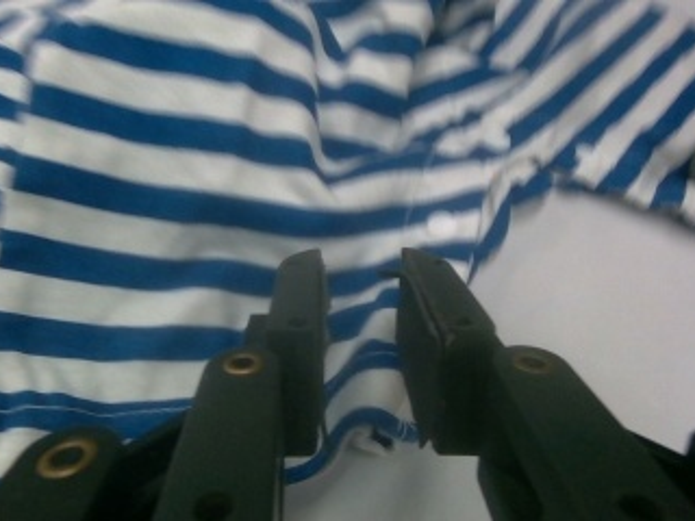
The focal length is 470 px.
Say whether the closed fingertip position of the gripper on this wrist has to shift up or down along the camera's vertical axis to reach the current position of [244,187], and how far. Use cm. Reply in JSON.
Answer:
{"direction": "up", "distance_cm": 2.6}

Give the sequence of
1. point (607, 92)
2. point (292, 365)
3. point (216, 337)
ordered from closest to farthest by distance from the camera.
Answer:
point (292, 365) < point (216, 337) < point (607, 92)

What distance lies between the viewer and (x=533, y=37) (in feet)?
0.66

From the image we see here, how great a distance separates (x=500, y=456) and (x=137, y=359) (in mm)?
72

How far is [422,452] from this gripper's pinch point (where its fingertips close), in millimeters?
43

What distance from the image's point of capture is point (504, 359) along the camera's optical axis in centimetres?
7.0

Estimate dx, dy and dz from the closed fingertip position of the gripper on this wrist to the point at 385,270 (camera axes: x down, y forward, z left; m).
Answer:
(-0.005, 0.006, -0.008)

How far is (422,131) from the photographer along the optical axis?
0.17m

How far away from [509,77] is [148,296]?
16.3 cm

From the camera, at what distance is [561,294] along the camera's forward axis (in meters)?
0.15

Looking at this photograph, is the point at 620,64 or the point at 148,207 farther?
the point at 620,64

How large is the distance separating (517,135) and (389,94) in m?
0.05

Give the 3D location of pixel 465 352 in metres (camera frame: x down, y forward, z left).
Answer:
(0.014, 0.073, -0.018)

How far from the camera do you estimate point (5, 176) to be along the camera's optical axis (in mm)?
132

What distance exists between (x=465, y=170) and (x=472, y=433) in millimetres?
103

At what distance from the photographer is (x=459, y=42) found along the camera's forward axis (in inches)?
7.79

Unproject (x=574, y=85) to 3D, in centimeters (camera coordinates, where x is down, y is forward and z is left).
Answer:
(-7.0, 19.5, -9.1)

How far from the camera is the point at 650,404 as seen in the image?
13.9 centimetres

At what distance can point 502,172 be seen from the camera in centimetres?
16.3

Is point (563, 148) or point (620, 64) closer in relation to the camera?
point (563, 148)

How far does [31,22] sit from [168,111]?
102 millimetres

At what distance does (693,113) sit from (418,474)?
18.2 centimetres

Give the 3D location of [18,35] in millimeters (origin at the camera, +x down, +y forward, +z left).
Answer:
(-81, 160, 118)

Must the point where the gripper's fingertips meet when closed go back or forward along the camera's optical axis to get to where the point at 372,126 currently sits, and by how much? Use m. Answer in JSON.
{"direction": "forward", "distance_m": 0.043}

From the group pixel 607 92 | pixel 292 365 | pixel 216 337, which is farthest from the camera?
pixel 607 92

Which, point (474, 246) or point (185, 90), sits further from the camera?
point (474, 246)

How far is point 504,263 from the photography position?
15.2 centimetres
